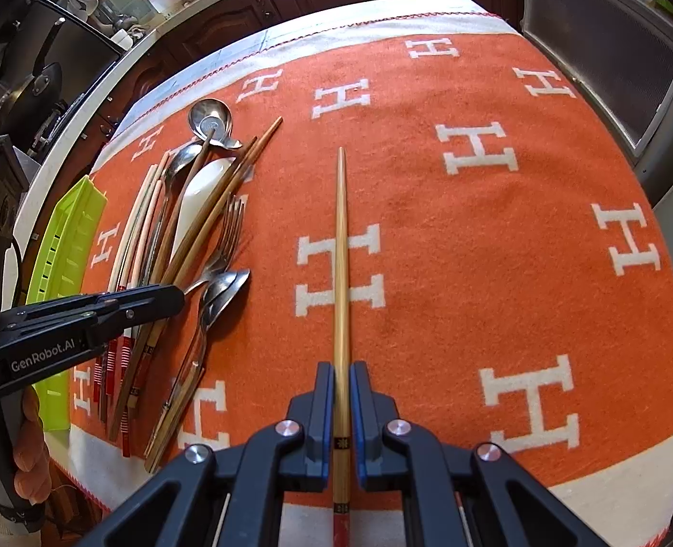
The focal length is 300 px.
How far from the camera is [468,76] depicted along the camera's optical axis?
179mm

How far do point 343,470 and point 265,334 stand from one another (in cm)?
7.9

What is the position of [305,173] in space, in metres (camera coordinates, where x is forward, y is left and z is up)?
(0.180, 0.020, 0.064)

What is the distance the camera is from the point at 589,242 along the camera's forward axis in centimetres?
11.2

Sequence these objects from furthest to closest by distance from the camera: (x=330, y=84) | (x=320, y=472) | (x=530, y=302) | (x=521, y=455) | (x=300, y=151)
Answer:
(x=330, y=84) > (x=300, y=151) > (x=530, y=302) > (x=521, y=455) > (x=320, y=472)

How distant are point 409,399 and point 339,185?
0.12m

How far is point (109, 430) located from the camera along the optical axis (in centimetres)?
15.1

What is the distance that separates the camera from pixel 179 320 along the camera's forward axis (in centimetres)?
16.8

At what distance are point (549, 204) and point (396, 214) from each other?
88 millimetres

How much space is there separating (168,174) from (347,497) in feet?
0.86

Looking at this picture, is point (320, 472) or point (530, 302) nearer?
point (320, 472)

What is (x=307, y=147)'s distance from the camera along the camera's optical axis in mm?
189

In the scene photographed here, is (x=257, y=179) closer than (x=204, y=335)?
No

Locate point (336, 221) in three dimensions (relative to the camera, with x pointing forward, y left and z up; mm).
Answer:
(159, 0, 29)

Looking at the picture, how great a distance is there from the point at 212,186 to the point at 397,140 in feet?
0.42

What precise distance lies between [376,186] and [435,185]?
0.03 meters

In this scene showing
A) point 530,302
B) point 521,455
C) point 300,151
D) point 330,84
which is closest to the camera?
point 521,455

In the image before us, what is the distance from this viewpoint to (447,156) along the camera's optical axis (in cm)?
15.5

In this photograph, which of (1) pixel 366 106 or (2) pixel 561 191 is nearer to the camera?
(2) pixel 561 191

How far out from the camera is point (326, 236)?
15.8 centimetres

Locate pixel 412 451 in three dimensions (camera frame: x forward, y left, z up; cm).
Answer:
(6.1, -1.9, -4.3)

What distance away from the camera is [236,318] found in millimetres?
156

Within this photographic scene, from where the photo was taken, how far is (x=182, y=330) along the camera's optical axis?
164 mm
